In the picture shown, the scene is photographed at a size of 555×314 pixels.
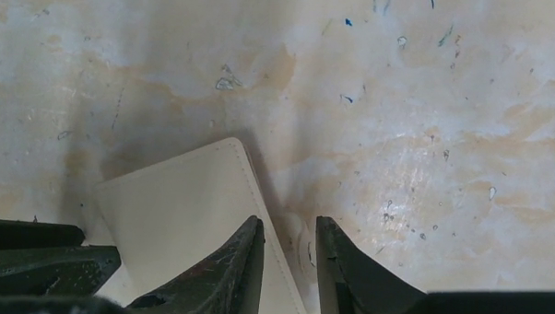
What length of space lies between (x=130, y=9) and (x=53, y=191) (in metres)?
0.100

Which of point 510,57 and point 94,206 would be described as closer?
point 510,57

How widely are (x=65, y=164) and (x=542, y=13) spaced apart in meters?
0.238

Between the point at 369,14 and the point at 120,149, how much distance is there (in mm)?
136

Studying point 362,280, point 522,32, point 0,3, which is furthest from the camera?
point 0,3

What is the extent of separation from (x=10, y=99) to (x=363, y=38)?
0.573 ft

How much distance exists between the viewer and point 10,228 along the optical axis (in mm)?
176

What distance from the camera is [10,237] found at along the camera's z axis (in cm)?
17.6

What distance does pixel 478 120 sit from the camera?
0.182 metres

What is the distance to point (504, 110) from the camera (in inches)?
7.09

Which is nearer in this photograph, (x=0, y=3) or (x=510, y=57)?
(x=510, y=57)

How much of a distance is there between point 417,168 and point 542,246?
0.076 metres

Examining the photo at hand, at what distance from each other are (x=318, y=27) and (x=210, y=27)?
5.0 centimetres

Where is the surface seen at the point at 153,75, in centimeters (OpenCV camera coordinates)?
(-5.9, -3.9, 19.5)

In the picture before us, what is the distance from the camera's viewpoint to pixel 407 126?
18.6 centimetres

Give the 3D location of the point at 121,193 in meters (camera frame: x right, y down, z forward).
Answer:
(-0.078, 0.019, 0.205)

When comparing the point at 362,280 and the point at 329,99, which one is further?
the point at 329,99

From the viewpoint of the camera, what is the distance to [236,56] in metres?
0.189

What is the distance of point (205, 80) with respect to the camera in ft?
0.632

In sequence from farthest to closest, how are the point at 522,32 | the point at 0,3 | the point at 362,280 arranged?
the point at 0,3 > the point at 522,32 > the point at 362,280

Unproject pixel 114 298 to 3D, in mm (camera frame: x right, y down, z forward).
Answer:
(-88, 77, 219)

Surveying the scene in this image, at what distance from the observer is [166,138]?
0.655ft

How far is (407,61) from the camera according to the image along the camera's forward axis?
0.594 feet
